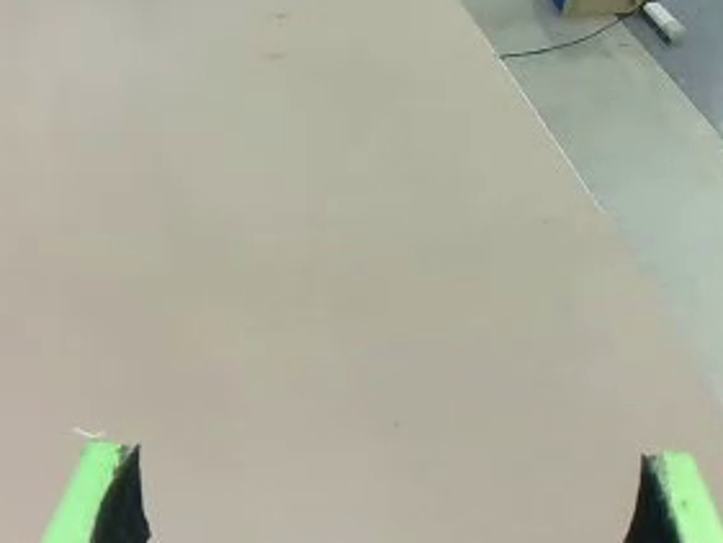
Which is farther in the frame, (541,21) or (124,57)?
(541,21)

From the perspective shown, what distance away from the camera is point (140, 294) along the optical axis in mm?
577

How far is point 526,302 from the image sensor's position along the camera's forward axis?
22.14 inches

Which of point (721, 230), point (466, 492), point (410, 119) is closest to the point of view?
point (466, 492)

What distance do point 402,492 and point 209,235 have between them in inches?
8.77

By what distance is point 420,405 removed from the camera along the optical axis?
0.518m

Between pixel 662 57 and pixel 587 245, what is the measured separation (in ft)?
5.785

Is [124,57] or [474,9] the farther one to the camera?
[474,9]

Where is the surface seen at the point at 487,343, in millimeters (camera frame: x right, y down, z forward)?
(73, 43, 543)

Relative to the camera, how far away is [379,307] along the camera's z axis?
56.5 centimetres

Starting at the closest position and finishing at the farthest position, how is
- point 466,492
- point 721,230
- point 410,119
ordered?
point 466,492
point 410,119
point 721,230

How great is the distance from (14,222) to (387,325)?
27.2 cm

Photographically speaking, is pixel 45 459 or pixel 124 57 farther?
pixel 124 57

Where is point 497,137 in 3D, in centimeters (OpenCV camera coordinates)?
(9.8, -9.4, 66.0)

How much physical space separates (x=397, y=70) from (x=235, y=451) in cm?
34.2

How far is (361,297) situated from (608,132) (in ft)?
5.003

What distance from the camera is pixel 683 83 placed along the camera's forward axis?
2098mm

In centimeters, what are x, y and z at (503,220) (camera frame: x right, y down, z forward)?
(9.3, -3.3, 60.7)

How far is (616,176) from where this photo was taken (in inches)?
73.92

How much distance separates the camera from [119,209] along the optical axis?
62.5 centimetres

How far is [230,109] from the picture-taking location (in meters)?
0.691

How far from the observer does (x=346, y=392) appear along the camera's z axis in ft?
1.725

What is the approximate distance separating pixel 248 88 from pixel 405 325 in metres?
0.256
